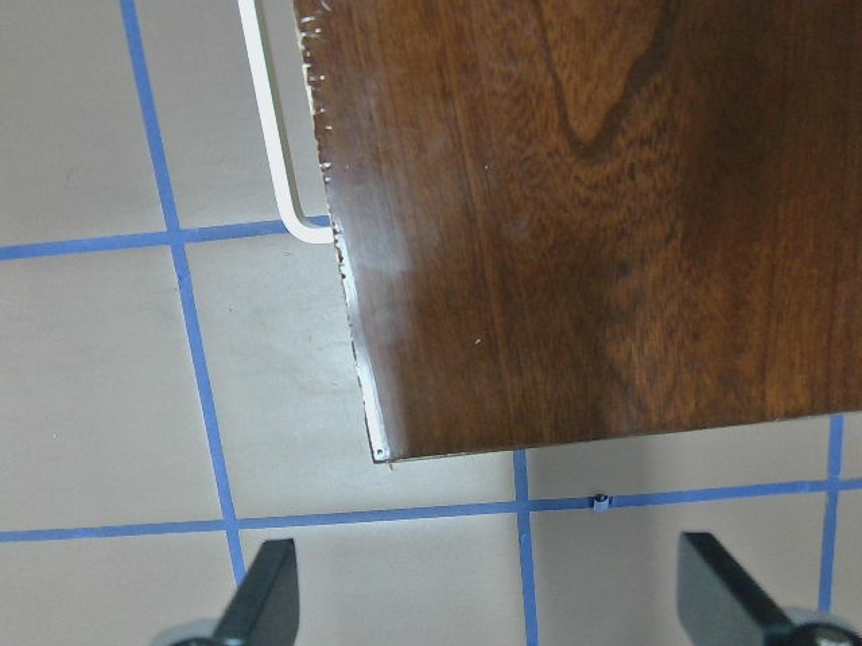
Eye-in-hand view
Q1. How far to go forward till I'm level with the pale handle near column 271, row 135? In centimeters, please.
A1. 15.5

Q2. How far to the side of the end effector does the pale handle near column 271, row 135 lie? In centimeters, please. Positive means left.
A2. 9.2

